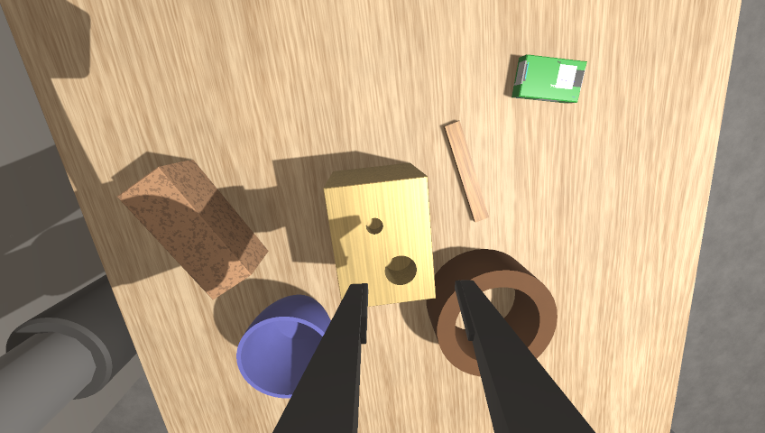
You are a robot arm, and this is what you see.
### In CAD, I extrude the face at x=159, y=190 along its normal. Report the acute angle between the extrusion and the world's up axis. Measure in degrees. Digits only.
0

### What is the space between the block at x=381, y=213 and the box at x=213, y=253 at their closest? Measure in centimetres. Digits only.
7.0

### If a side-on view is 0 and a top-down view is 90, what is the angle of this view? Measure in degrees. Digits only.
74

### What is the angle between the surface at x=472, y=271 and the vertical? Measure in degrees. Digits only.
0

